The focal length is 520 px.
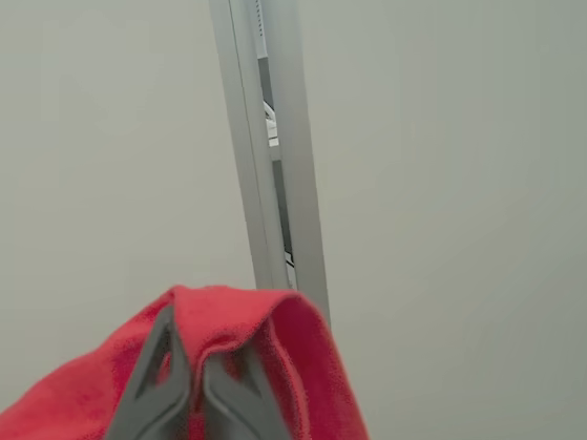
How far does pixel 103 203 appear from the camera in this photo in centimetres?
49.7

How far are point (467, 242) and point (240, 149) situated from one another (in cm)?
23.4

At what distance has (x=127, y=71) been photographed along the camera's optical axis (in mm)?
466

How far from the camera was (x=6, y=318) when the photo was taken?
0.525m

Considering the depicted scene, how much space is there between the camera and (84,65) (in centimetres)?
46.4

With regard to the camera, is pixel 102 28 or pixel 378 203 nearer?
pixel 102 28

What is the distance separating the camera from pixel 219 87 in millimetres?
470

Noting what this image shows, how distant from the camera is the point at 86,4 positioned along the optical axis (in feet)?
1.509

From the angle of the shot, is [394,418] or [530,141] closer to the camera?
[530,141]

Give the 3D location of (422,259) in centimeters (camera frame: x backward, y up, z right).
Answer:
(-54.5, -4.1, 12.5)

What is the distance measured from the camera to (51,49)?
1.517 feet

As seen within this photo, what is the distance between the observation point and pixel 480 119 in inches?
19.99

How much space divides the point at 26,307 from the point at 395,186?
406 mm

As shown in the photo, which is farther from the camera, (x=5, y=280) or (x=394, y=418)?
(x=394, y=418)

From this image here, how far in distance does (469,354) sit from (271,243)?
231 mm

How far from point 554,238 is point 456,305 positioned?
0.104 m

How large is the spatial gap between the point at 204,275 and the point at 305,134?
0.175 metres

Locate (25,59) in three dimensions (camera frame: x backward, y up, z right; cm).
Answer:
(-46.5, 15.3, -25.0)

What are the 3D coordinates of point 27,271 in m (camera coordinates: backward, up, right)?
(-0.511, -0.053, -0.282)

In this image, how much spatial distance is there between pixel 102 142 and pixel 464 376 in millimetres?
438

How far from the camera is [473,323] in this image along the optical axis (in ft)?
1.814
